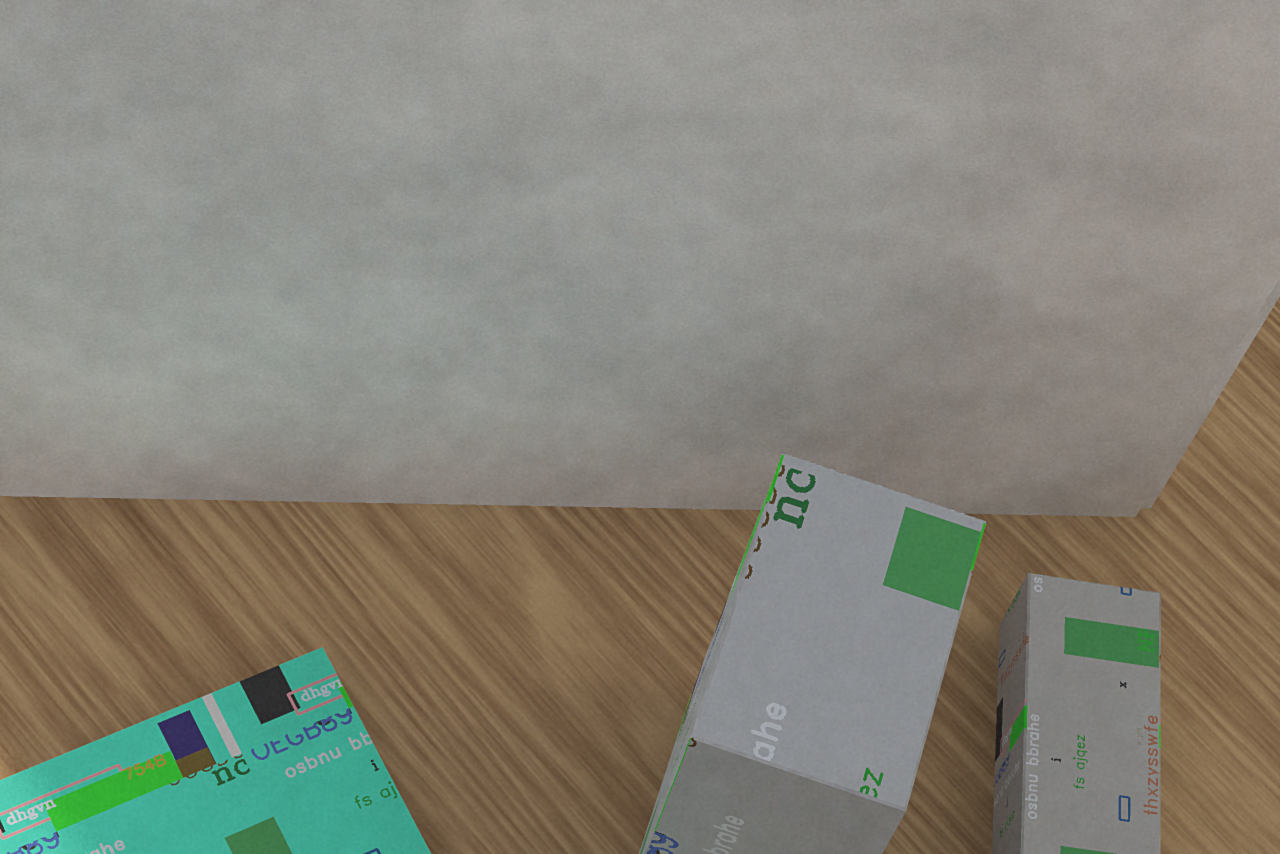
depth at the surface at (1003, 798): 1033 millimeters
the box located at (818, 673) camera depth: 866 millimeters
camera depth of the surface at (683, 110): 877 millimeters
